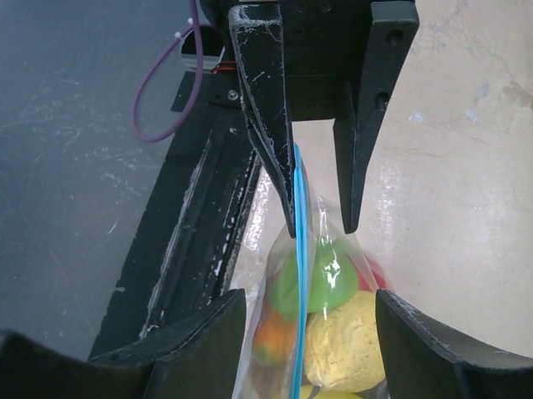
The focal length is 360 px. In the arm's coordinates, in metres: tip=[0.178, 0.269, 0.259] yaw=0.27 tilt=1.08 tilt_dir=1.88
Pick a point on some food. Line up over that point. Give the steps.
Food: at (342, 351)
Where the gripper would land: (321, 311)
Offset right in the image ≈ 0.013 m
Offset up in the image ≈ -0.027 m
Image right, in the arm's axes = (cos(yaw), sin(yaw)) = (cos(0.27), sin(0.27)) = (0.964, 0.267)
Image up, in the arm's axes = (-sin(yaw), cos(yaw)) = (-0.267, 0.964)
Move = offset right · image right + offset up · image up = 0.013 · (0.964, 0.267) + (-0.027) · (-0.267, 0.964) = (0.020, -0.023) m
Target = tip + move = (0.178, 0.269) + (0.020, -0.023) = (0.198, 0.246) m
Length of the move = √(0.020² + (-0.023)²) = 0.030 m
Already lined up (within 0.02 m)? 0.030 ≥ 0.02, so no
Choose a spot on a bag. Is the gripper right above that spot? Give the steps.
Bag: at (315, 346)
Where the gripper would land: (321, 311)
Offset right in the image ≈ -0.005 m
Offset up in the image ≈ -0.023 m
Image right, in the arm's axes = (cos(yaw), sin(yaw)) = (cos(0.27), sin(0.27)) = (0.964, 0.267)
Image up, in the arm's axes = (-sin(yaw), cos(yaw)) = (-0.267, 0.964)
Move = offset right · image right + offset up · image up = -0.005 · (0.964, 0.267) + (-0.023) · (-0.267, 0.964) = (0.001, -0.024) m
Target = tip + move = (0.178, 0.269) + (0.001, -0.024) = (0.179, 0.245) m
Length of the move = √(0.001² + (-0.024)²) = 0.024 m
Lined up (within 0.02 m)? 0.024 ≥ 0.02, so no
